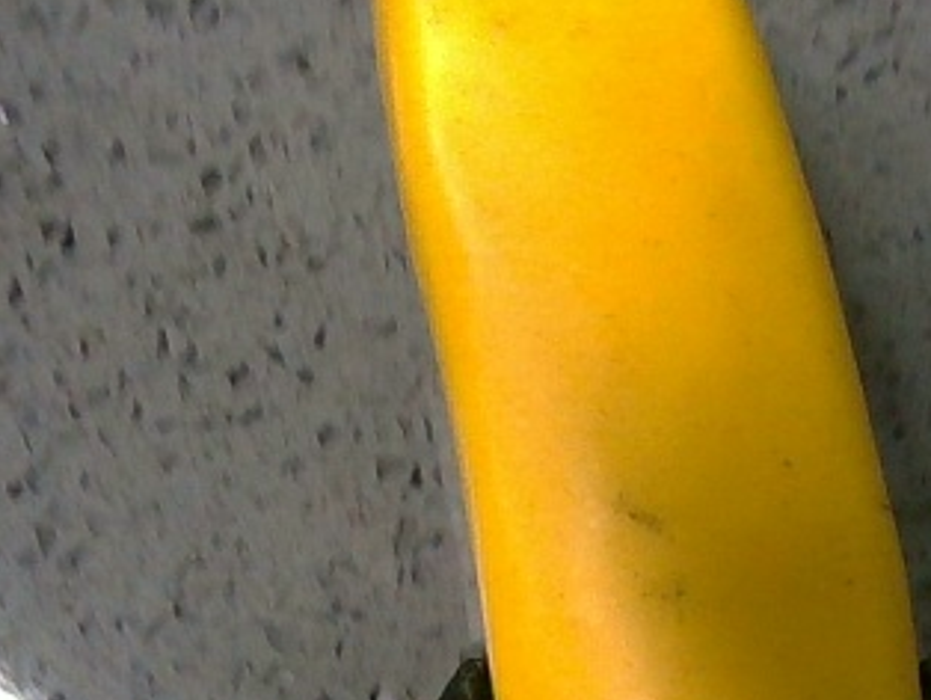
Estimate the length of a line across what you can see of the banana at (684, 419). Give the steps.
Real span ≈ 3.0 cm
Edges: (458, 447), (864, 397)
Apparent span = √((864 - 458)² + (447 - 397)²) = 409 px
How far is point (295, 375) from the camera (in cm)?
12.0
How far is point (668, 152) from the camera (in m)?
0.082
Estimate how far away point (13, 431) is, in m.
0.117
